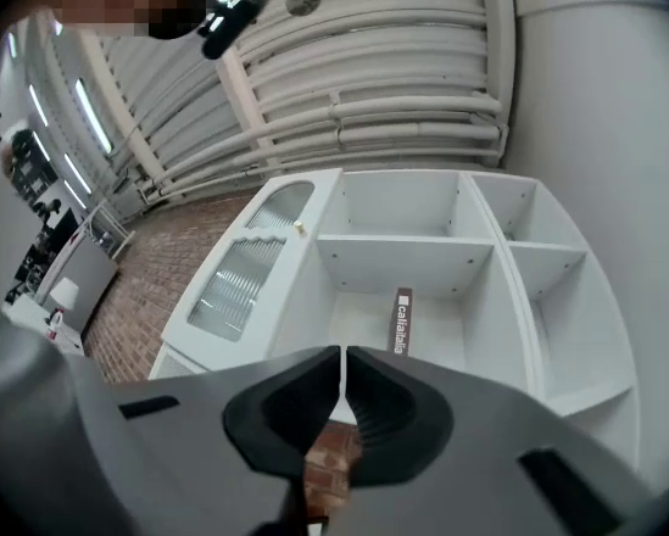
- Depth estimate for the book located at (401, 322), please.
- 13.2 in.
- How much further away from here is point (442, 166) than point (495, 317)?
- 29.4 in.
- How far off is point (193, 154) from whoever took this picture?
- 63.9 in.
- Tell me the distance between the camera and point (413, 127).
- 32.5 in.
- How far apart are the book located at (401, 322) and point (489, 280) in real space, point to point?
- 8.1 in.
- depth from camera for point (345, 157)
- 43.9 in.
- Would you say point (300, 111) lies more than 30 in from where the camera is? True or false?
- True.
